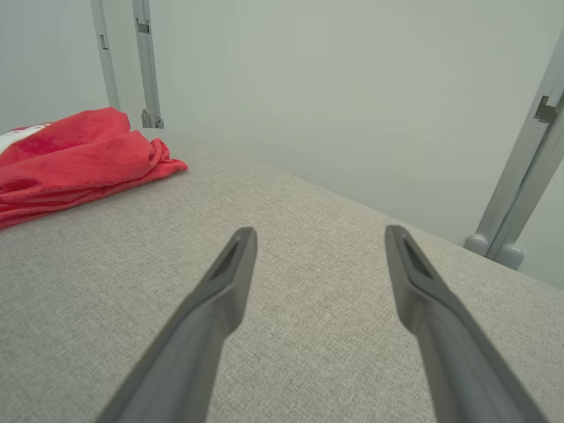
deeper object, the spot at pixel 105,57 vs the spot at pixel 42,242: the spot at pixel 105,57
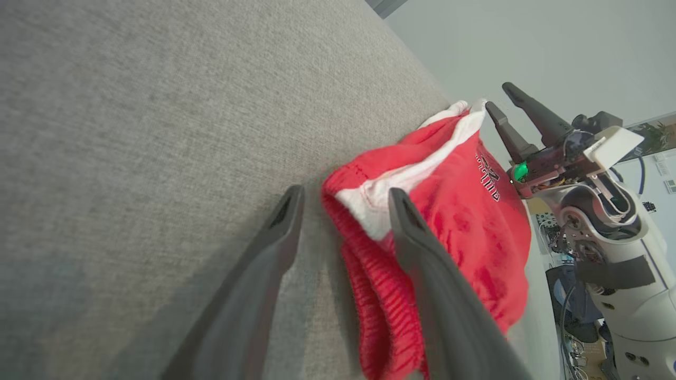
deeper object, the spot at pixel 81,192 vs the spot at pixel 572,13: the spot at pixel 572,13
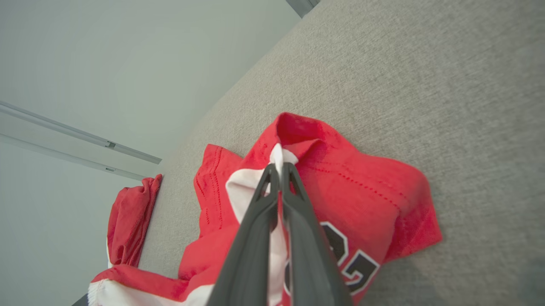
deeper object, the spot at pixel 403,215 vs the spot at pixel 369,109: the spot at pixel 369,109
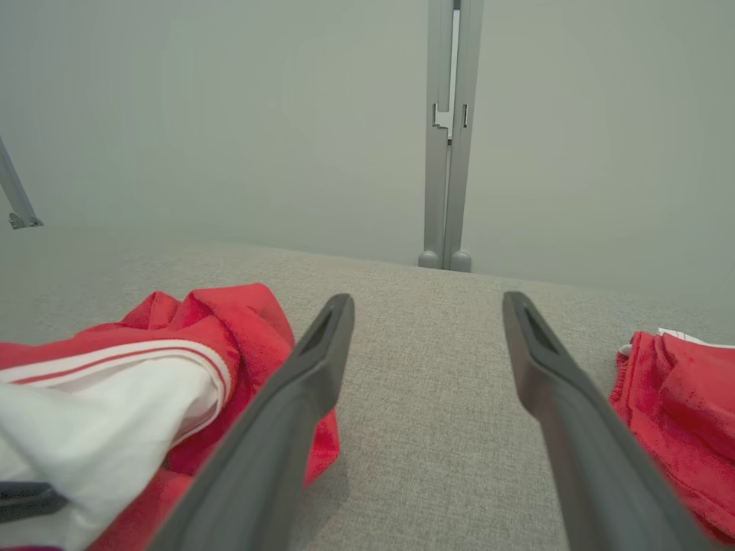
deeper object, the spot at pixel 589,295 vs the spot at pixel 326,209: the spot at pixel 326,209
